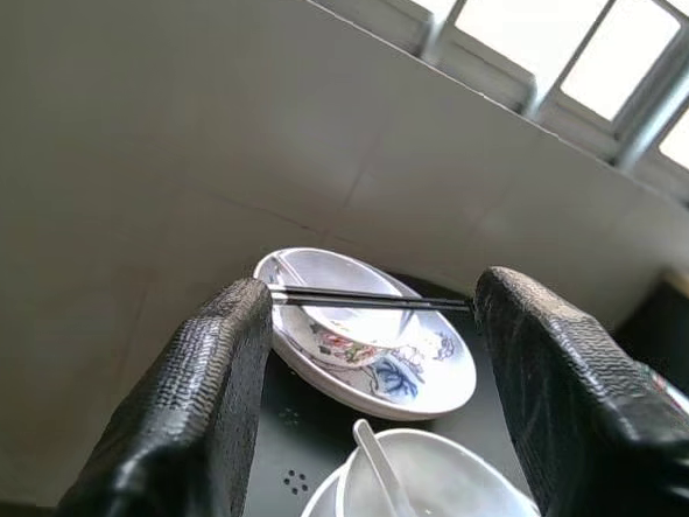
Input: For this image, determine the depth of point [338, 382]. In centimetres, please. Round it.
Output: 34 centimetres
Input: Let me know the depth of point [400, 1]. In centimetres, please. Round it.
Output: 56 centimetres
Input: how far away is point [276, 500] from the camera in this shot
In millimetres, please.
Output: 263 millimetres
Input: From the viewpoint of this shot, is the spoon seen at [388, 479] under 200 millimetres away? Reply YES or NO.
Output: NO
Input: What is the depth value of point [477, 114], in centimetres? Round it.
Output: 58 centimetres
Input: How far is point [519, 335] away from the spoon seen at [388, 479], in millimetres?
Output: 204 millimetres
